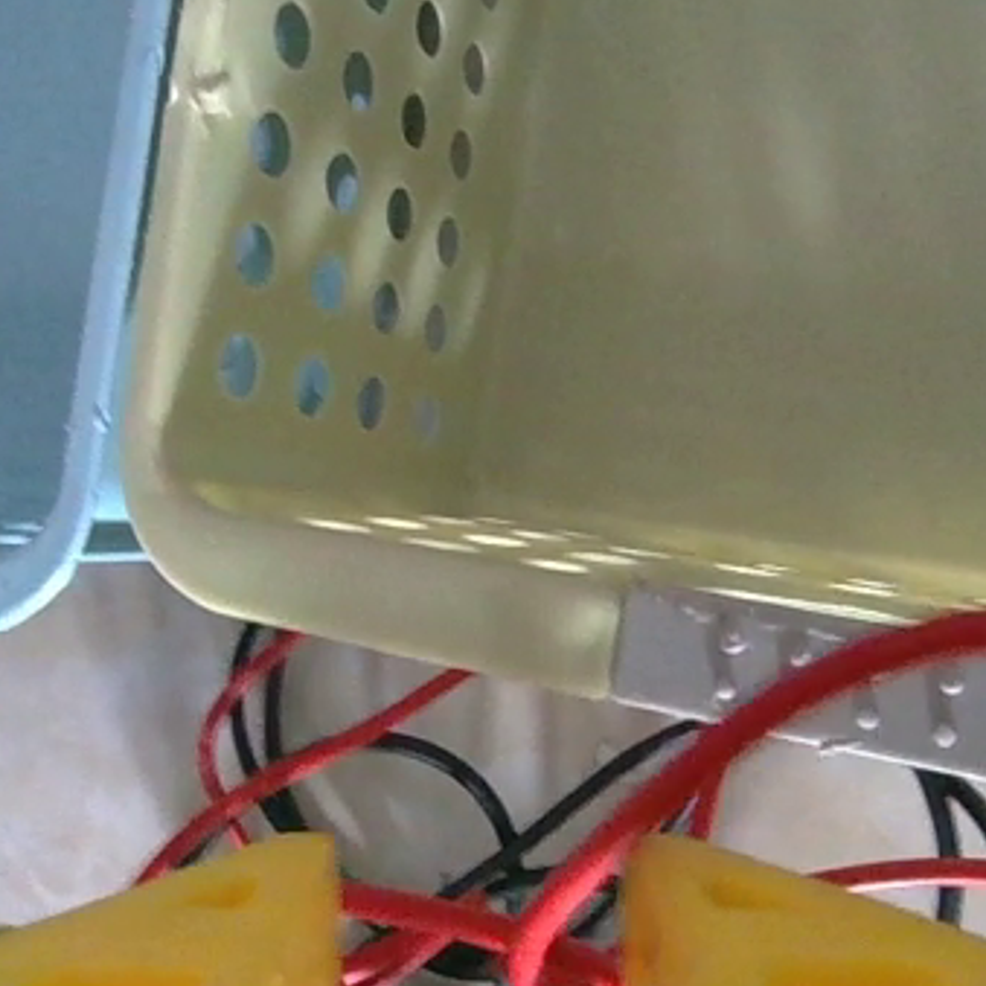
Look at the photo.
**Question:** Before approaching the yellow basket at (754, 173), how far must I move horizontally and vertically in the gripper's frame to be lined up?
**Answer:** 1.8 in to the right and 1.3 in up.

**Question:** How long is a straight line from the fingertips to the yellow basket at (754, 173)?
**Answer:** 5.4 in.

